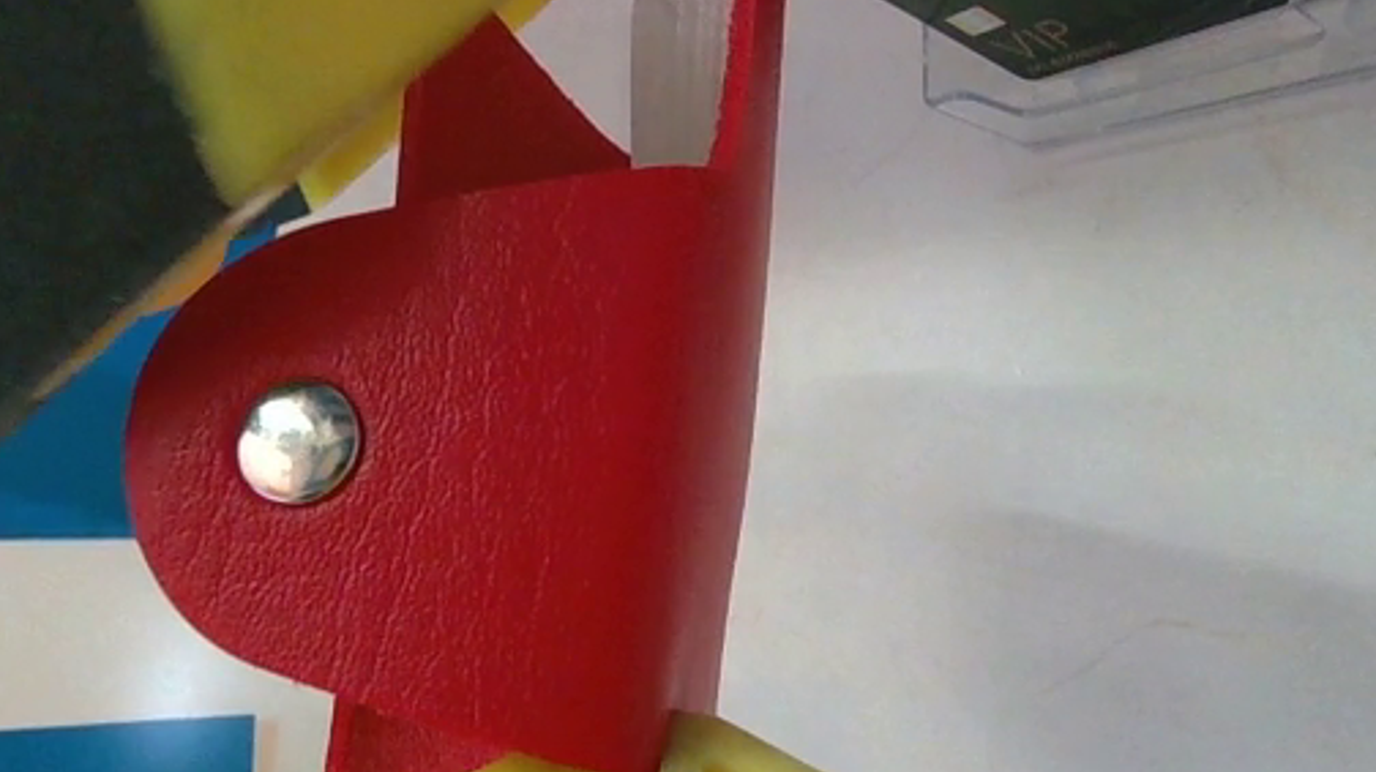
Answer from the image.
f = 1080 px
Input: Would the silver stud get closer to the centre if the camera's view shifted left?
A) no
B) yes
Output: B)
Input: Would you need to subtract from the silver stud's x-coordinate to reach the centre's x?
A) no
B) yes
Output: A)
